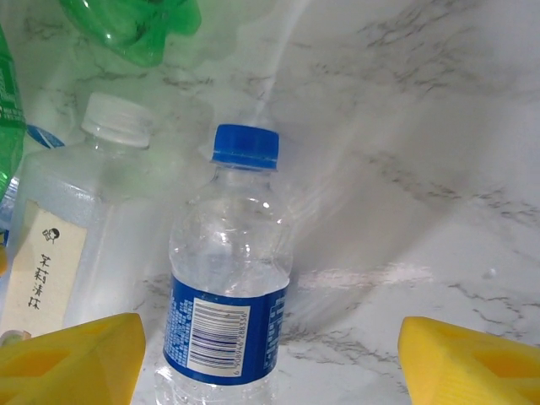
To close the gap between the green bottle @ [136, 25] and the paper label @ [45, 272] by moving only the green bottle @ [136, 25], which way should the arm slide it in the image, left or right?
left

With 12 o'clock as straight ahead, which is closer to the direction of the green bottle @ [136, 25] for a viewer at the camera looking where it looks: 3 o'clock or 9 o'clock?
9 o'clock

